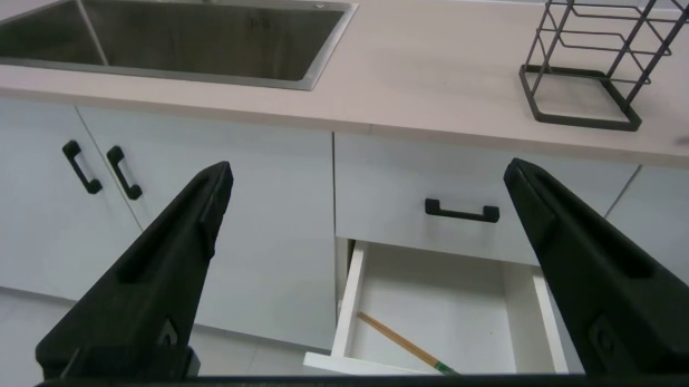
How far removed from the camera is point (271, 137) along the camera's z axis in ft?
1.637

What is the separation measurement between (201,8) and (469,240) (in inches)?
30.41

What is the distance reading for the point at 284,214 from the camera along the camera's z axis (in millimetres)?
599

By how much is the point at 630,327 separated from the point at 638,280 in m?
0.011

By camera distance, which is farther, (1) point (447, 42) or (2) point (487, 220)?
(1) point (447, 42)

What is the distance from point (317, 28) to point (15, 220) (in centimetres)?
76.3

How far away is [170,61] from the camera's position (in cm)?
93.1

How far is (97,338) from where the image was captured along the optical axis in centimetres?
6.5

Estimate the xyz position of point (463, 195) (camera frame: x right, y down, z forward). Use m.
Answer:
(0.166, 0.003, 0.513)

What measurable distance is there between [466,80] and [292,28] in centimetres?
46.0

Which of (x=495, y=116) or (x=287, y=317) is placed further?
(x=287, y=317)

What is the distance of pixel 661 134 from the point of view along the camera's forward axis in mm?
435

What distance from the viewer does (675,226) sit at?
1.616 feet

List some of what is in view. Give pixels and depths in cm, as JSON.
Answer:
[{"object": "chopstick", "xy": [401, 340], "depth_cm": 66.5}, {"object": "white drawer", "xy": [437, 308], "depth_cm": 71.3}]

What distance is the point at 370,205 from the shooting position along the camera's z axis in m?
0.554

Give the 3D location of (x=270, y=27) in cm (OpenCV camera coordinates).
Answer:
(-17.1, -38.0, 83.4)

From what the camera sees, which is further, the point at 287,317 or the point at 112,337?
the point at 287,317

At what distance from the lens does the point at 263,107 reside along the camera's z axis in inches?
18.42
